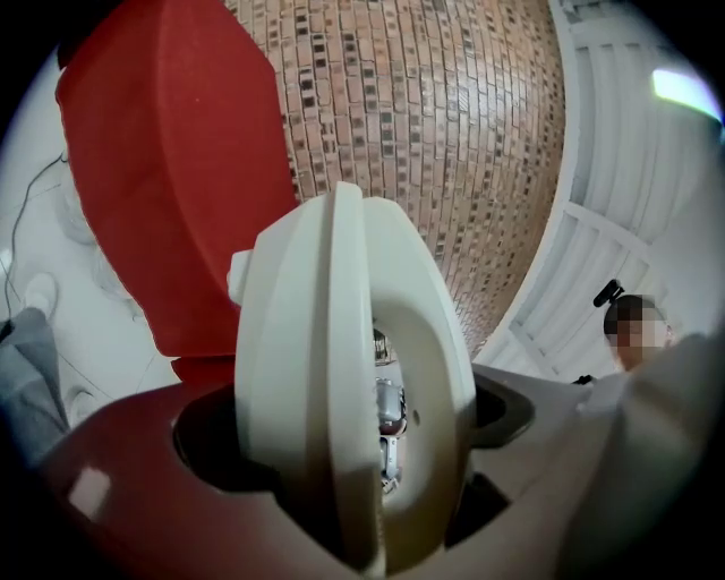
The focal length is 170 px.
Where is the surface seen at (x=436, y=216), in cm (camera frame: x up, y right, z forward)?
(47.5, 47.9, 103.3)

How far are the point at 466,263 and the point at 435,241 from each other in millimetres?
417

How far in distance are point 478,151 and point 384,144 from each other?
64.7cm

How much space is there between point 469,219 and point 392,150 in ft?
2.396

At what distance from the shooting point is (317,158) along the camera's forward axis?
24.13 inches

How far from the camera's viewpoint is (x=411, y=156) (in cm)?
75.7

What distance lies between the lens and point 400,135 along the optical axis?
666mm

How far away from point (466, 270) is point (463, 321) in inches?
30.10

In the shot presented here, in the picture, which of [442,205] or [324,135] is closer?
[324,135]

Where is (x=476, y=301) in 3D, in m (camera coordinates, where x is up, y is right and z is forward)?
(-0.143, 1.194, 1.629)

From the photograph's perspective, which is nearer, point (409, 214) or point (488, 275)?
point (409, 214)

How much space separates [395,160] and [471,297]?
1.464m

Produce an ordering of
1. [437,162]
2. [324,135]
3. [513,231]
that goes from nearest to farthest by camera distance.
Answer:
[324,135] < [437,162] < [513,231]

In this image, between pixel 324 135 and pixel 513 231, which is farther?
pixel 513 231

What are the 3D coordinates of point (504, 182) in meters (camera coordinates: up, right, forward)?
(0.762, 1.010, 0.905)

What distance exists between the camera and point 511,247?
1.253 meters

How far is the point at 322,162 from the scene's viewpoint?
0.632 metres

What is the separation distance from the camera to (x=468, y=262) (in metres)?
1.285

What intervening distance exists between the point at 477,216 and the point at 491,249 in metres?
0.378

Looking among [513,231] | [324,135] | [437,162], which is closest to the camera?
[324,135]

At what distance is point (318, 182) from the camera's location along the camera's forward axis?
68.2 centimetres

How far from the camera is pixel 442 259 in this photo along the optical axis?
1.197 metres

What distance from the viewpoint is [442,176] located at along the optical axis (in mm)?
885
